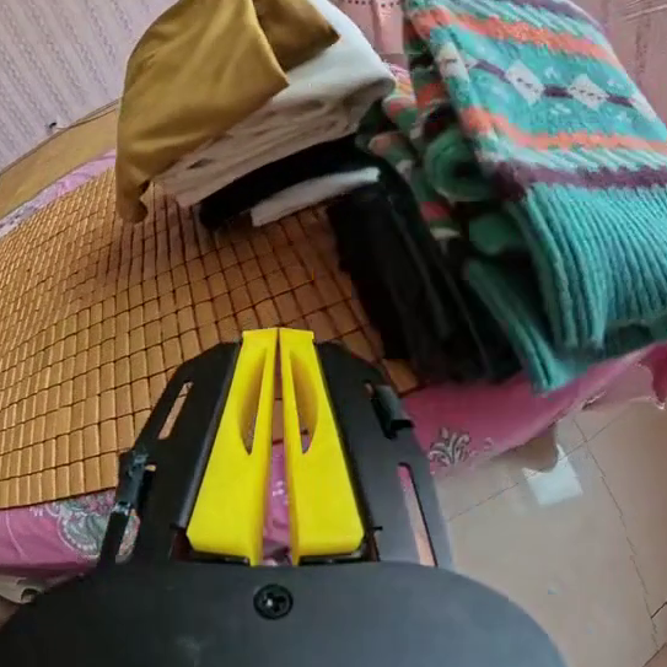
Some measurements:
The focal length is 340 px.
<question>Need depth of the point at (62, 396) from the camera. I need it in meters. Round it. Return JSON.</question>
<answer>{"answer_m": 0.40}</answer>
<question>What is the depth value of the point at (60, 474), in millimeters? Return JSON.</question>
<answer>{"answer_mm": 335}</answer>
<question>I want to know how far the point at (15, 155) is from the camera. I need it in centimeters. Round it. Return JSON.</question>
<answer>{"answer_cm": 124}</answer>
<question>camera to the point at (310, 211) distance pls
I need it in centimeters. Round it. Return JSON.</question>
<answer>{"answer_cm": 55}</answer>
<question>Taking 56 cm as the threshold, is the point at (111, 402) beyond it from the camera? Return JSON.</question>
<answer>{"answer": false}</answer>
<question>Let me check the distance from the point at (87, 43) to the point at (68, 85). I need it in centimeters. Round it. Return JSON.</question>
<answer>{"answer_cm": 25}</answer>
